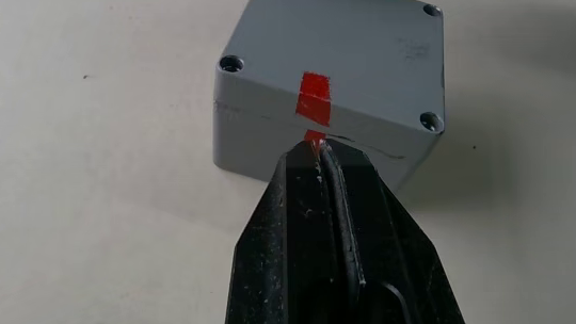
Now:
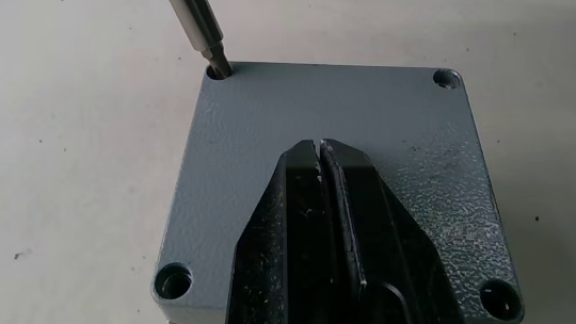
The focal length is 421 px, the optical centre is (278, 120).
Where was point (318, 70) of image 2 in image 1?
out of view
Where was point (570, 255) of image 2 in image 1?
[491, 172]
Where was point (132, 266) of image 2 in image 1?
[171, 104]
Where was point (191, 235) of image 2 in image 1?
[246, 44]
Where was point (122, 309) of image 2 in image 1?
[159, 128]
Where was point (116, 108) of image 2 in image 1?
[174, 0]
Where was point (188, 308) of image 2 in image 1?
[238, 80]
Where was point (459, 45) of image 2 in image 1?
[450, 23]
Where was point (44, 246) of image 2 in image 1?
[106, 76]
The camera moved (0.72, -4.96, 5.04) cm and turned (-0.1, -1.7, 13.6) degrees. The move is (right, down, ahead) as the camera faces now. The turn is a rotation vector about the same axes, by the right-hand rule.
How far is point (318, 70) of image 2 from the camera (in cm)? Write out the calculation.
Match in image 1: out of view, so can't triangulate
Depth ~ 12.8 cm
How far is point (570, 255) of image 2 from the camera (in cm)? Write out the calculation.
Match in image 1: (491, 172)
Lens distortion: small
With the camera's turn undone = (491, 172) rotated by (0.1, 1.7, -13.6) degrees = (513, 118)
Parallax in y = 118 - 255 = -137 px
Pixels from centre = 118 - 120 = -2 px
Depth = (focal length * move down - pixels from centre * move ahead) / parallax = (421 * (-4.96) - (-2) * 5.04) / (-137) = (-2088.16 - (-10.08)) / (-137) = -2078.08 / (-137) = 15.2 cm
